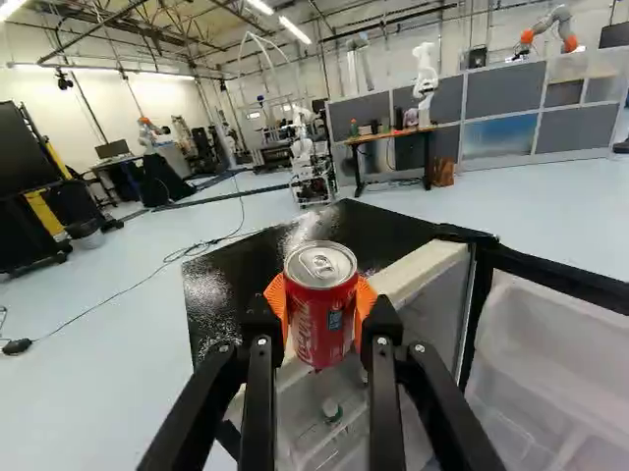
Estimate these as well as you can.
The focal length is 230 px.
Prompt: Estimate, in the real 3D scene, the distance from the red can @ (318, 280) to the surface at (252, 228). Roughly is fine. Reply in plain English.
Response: Straight line: 2.8m.

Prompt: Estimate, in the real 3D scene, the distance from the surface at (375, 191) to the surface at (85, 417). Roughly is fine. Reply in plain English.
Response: Straight line: 3.3m.

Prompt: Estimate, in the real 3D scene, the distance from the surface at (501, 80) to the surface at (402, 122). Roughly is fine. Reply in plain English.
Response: Straight line: 1.2m.

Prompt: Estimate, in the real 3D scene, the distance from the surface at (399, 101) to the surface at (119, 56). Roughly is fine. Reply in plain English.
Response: Straight line: 6.7m.

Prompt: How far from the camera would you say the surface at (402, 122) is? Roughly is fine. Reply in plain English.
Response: 3.0m or so.

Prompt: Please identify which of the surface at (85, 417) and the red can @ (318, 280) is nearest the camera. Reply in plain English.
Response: The closer one is the red can @ (318, 280).

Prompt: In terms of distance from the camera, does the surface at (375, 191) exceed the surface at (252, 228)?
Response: yes

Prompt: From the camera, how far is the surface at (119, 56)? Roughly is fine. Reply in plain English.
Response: Roughly 5.2m.

